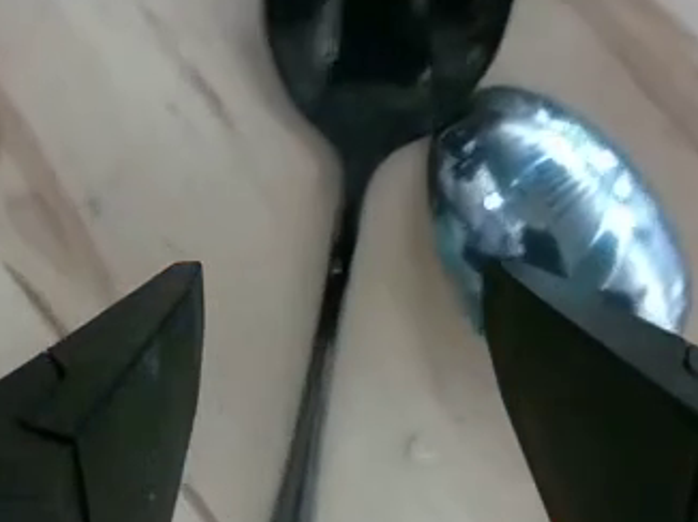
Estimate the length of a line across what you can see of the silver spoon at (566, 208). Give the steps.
True span: about 4.4 cm
Opposite edges: (430, 207), (662, 210)
Span in pixels = sqrt((662 - 430)^2 + (210 - 207)^2) = 232 px
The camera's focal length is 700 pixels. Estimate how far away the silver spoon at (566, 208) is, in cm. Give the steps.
Distance from the camera = focal length * true span / span in pixels = 700 * 4.4 / 232 = 13.3 cm
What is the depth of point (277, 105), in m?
0.14
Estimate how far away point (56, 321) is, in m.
0.15
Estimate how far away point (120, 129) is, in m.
0.15
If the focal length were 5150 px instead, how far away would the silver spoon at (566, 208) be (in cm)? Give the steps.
Distance from the camera = focal length * true span / span in pixels = 5150 * 4.4 / 232 = 97.7 cm
